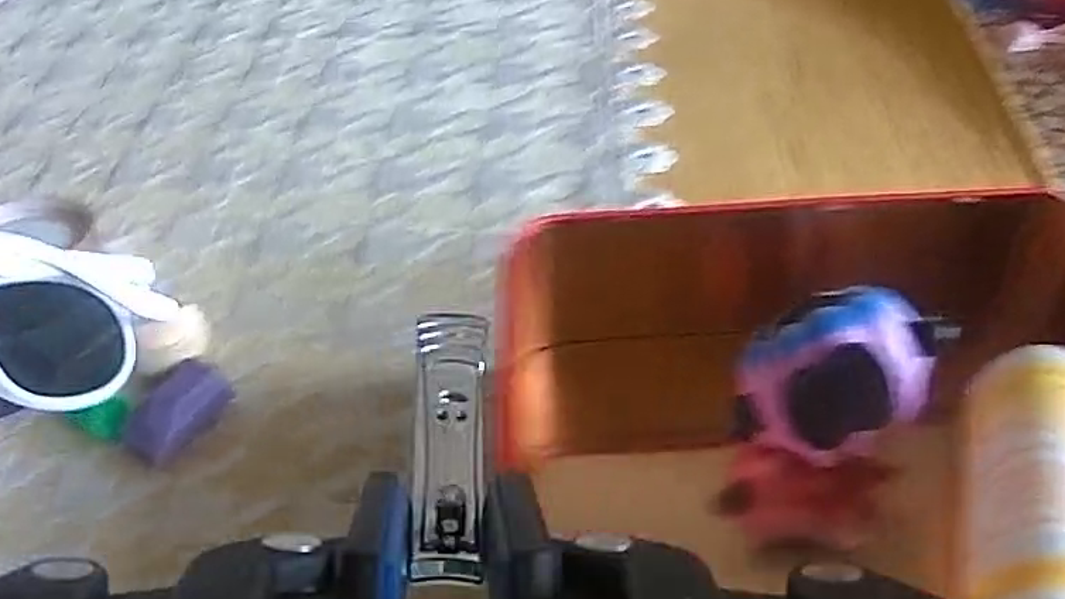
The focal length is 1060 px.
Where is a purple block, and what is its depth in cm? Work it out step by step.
Position in the image: (192, 393)
Opposite edges: (135, 453), (217, 371)
Span in the image = √((217 - 135)² + (453 - 371)²) = 116 px
True span ≈ 3.8 cm
Depth = focal length · true span / span in the image = 1060 · 3.8 / 116 = 34.7 cm
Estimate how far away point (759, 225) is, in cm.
30.4
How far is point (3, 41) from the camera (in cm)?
61.6
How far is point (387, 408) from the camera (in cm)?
34.1
